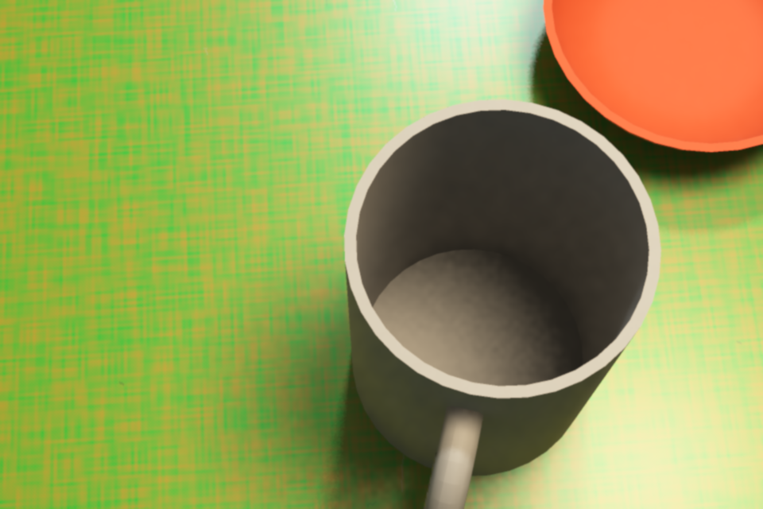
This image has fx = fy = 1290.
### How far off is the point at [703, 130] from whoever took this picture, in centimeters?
Somewhere near 45.1 cm.

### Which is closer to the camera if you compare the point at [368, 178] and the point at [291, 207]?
The point at [368, 178], I think.

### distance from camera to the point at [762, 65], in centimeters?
46.5 cm from the camera.

